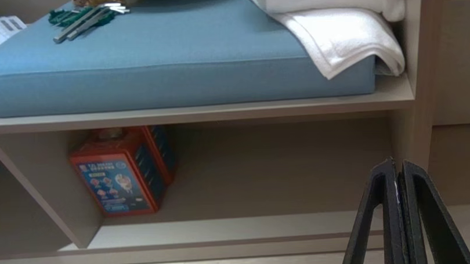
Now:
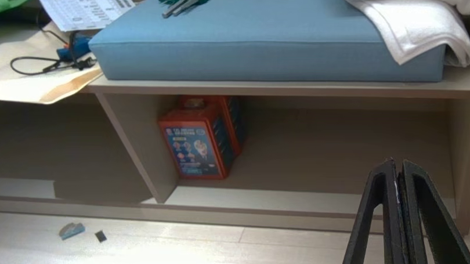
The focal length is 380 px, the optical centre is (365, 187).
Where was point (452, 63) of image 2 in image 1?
[384, 72]
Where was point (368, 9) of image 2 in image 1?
[289, 22]
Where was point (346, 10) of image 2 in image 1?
[266, 24]
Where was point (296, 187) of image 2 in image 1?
[237, 212]
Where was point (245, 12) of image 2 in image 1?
[155, 32]
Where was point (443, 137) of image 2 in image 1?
[386, 144]
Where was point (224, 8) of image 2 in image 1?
[130, 29]
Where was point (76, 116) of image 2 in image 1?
out of view
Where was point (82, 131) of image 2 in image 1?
out of view
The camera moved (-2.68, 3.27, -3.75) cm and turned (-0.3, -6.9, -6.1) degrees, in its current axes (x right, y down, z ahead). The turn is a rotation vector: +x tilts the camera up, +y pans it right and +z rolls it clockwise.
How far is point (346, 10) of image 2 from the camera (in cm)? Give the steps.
Match in image 1: (266, 24)
Lens distortion: small
With the camera's turn undone = (266, 24) rotated by (0.3, 6.9, 6.1) degrees = (331, 18)
Shift in x = 331 - 346 = -15 px
Pixels from centre = 331 - 365 = -34 px
Depth = (focal length · move right - pixels from centre · move ahead) / shift = (380 · (-2.68) - (-34) · (-3.75)) / (-15) = (-1018.4 - 127.5) / (-15) = -1145.9 / (-15) = 76.4 cm
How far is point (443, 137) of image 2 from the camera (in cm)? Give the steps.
Match in image 1: (386, 144)
Lens distortion: small
With the camera's turn undone = (386, 144) rotated by (0.3, 6.9, 6.1) degrees = (437, 146)
Shift in y = 146 - 137 = 9 px, too small to triangulate
Depth ≈ 117.5 cm
